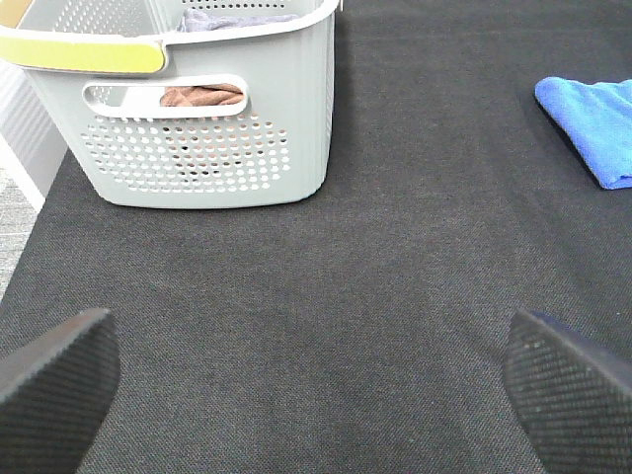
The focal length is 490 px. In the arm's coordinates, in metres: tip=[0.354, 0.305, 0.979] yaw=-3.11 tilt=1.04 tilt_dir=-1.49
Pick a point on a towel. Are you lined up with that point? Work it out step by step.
Towel: at (593, 114)
Spot straight below the gripper: below the picture
Gap right in the picture ≈ 0.252 m
Gap up in the picture ≈ 0.313 m
Picture right, in the arm's axes = (cos(yaw), sin(yaw)) = (cos(-3.11), sin(-3.11)) = (-1.000, -0.032)
Picture up, in the arm's axes = (-sin(yaw), cos(yaw)) = (0.032, -1.000)
Move = gap right × picture right + gap up × picture up = 0.252 × (-1.000, -0.032) + 0.313 × (0.032, -1.000) = (-0.242, -0.321) m
New position = tip + move = (0.354, 0.305) + (-0.242, -0.321) = (0.112, -0.016) m
Length of the move = √((-0.242)² + (-0.321)²) = 0.402 m
Lined up (within 0.02 m)? 0.402 ≥ 0.02, so no
